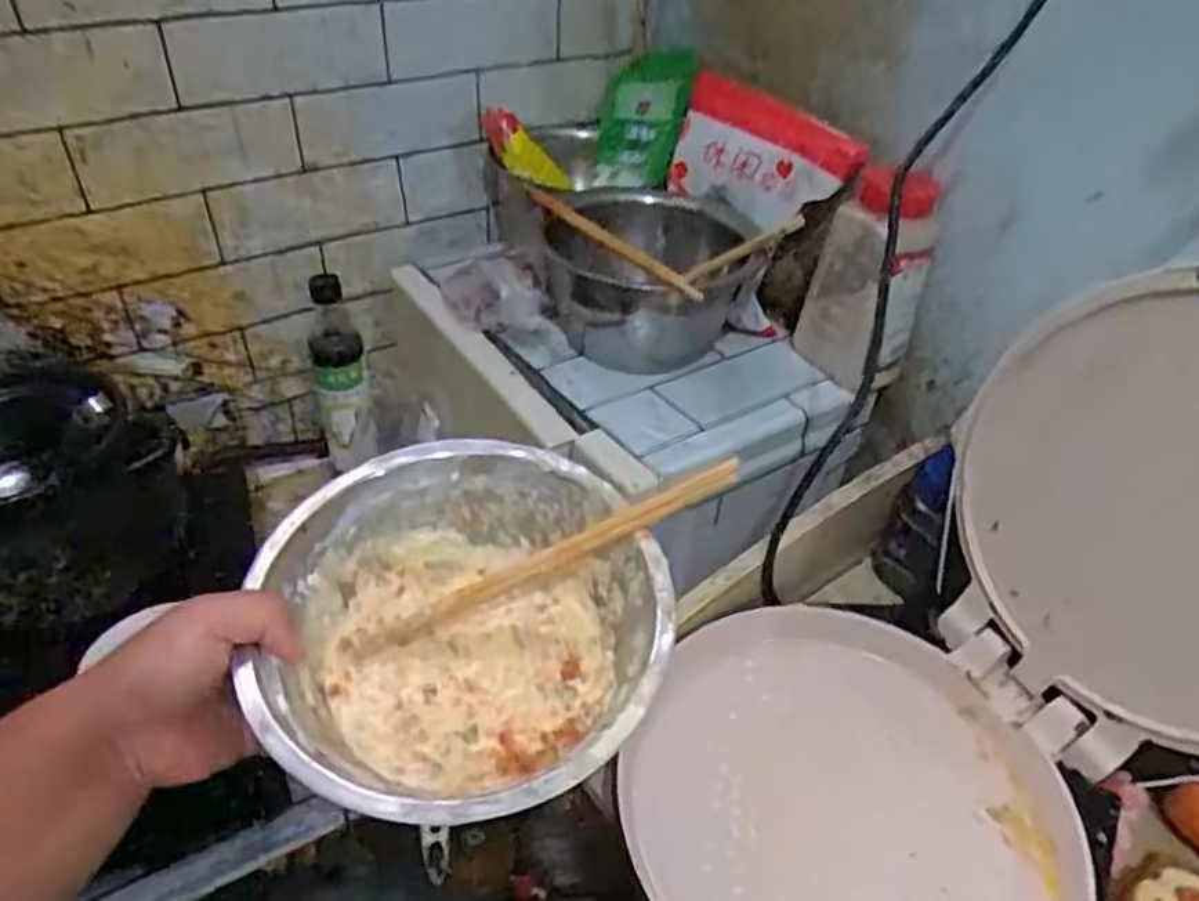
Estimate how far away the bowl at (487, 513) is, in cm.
43.2
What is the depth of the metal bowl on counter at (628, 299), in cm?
80.0
